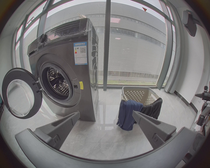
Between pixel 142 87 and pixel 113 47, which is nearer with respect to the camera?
pixel 142 87

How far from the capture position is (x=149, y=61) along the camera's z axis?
3.278 feet

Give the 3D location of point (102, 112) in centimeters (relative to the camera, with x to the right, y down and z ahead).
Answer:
(-2.8, 36.9, 68.4)

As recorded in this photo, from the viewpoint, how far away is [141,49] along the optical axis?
0.882m

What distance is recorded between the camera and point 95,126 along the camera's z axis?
0.520 metres

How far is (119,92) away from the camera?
1.078 meters

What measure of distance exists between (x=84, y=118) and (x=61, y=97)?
1.019ft

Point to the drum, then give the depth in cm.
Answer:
(57, 83), 54.2 cm

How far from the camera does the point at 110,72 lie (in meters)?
1.118

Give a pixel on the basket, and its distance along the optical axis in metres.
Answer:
(140, 93), 0.618 metres

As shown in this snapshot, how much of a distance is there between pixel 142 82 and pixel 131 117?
1176 millimetres

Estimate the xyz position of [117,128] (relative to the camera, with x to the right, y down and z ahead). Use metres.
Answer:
(0.140, 0.473, 0.500)

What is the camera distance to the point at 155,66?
1.048 m

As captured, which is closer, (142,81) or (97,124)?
(97,124)

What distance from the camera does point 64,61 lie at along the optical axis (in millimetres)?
258

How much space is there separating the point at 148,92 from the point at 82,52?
75.7 centimetres

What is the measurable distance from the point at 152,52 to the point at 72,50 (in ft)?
4.717

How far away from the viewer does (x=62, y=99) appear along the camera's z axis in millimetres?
414

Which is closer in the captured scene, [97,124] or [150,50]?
[97,124]
